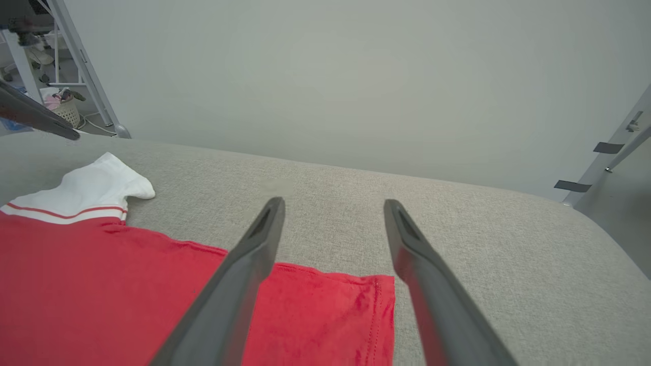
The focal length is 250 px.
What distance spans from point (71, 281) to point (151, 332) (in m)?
0.098

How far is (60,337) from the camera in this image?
17.3 cm

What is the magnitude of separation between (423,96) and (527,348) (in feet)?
1.316

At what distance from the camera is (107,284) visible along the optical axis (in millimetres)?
207

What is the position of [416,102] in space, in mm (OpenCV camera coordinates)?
(174, -151, 472)

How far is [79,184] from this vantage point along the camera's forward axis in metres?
0.288

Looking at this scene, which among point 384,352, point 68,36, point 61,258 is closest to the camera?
point 384,352

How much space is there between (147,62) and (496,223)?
2.506 ft

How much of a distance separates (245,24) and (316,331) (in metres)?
0.519

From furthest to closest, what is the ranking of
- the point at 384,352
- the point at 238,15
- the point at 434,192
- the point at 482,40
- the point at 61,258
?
the point at 238,15, the point at 482,40, the point at 434,192, the point at 61,258, the point at 384,352

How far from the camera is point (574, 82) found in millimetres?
386

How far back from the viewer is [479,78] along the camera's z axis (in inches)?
16.58

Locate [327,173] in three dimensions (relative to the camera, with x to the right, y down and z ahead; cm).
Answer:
(0.5, -1.4, 37.5)

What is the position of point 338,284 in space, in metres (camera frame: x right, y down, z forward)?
(0.012, 0.088, 0.214)

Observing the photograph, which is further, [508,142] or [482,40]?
[508,142]

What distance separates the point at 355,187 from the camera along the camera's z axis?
341 mm

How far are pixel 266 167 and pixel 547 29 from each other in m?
0.469

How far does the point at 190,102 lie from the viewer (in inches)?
24.29

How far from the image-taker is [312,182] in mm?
345

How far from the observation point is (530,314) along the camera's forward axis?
0.667 feet

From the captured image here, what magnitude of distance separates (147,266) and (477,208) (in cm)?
37.0

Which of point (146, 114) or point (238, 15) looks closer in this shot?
point (238, 15)

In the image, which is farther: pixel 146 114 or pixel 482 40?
pixel 146 114
